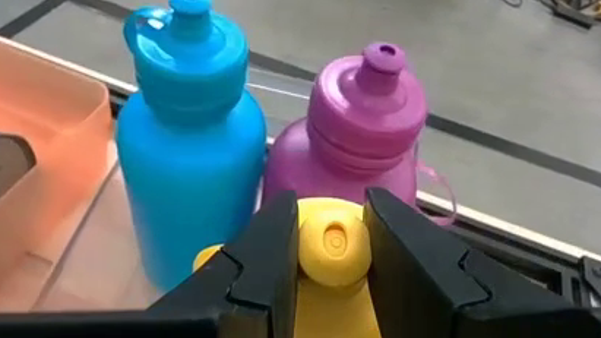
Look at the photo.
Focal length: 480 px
Need the closer of the spot at pixel (x=215, y=103) and the spot at pixel (x=590, y=6) to the camera.
Answer: The spot at pixel (x=215, y=103)
How distant is the spot at pixel (x=568, y=27) from the spot at pixel (x=462, y=21) (m)?
Answer: 0.55 m
how far away is the spot at pixel (x=568, y=27) from the camera in this shot
I need it in m.
Answer: 2.25 m
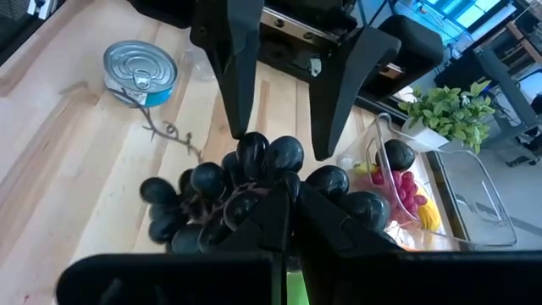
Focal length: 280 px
Need the closer of the spot at pixel (x=441, y=169) and the spot at pixel (x=318, y=205) to the camera.
Answer: The spot at pixel (x=318, y=205)
How distant is the spot at pixel (x=410, y=185) from the spot at pixel (x=441, y=169) (m)?
Answer: 0.24 m
how far away is the spot at pixel (x=25, y=219) from the camera in this shot
I need it in m.
Answer: 0.24 m
